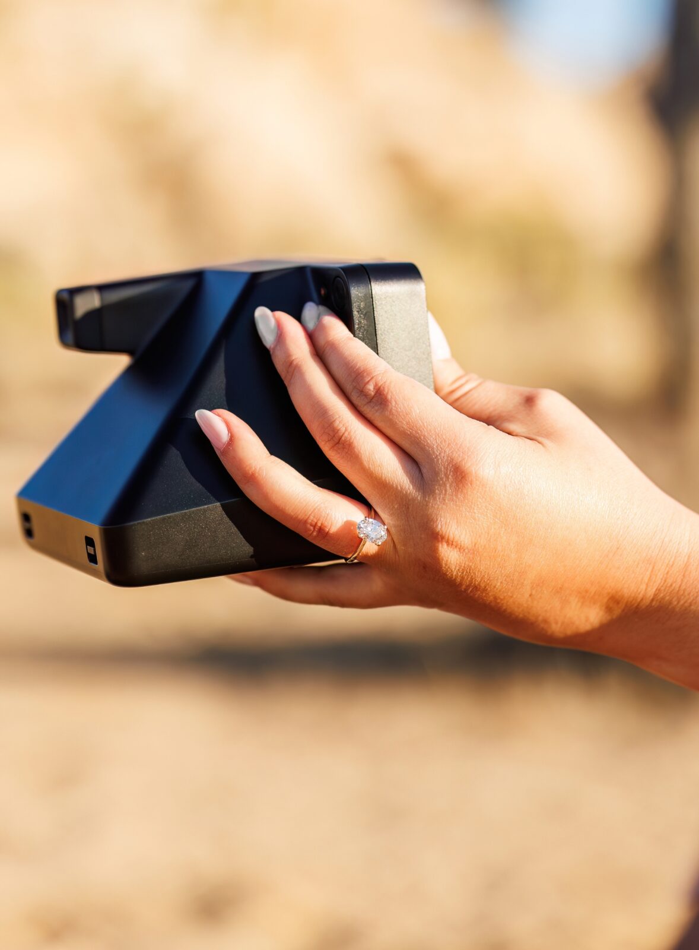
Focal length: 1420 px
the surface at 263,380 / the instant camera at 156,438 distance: 0.040 m
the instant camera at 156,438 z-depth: 0.451 m
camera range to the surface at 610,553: 0.478 m
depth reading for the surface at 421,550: 0.453 m
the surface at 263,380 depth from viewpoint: 0.464 m
